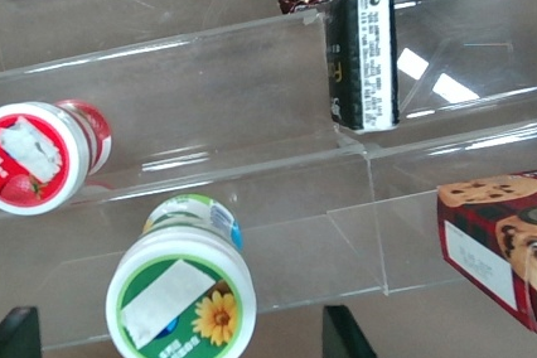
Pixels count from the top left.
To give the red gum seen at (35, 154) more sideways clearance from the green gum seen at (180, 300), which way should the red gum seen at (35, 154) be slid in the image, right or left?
left
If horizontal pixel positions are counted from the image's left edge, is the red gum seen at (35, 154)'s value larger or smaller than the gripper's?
smaller
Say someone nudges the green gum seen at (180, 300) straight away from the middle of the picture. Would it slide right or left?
left
